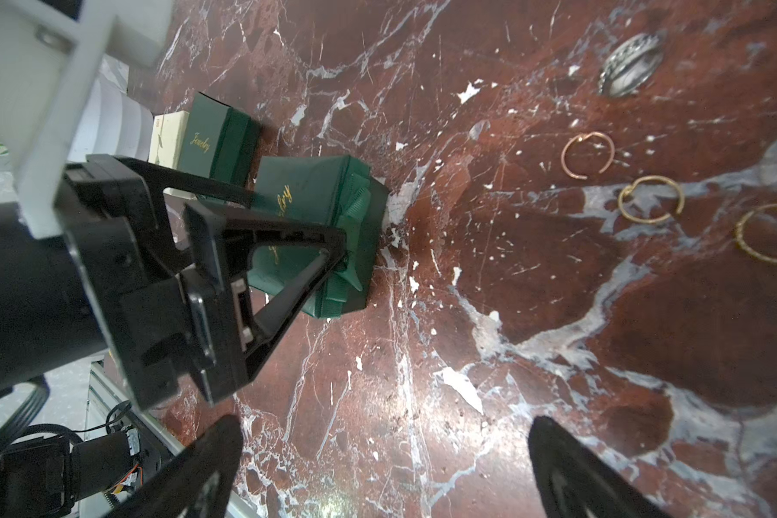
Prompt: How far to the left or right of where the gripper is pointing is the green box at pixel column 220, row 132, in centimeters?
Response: 15.1 centimeters to the left

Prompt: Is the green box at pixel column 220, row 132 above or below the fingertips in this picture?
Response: above

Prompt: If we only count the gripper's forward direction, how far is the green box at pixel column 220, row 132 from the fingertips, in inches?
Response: 9.0 inches

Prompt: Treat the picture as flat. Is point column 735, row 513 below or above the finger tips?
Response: below

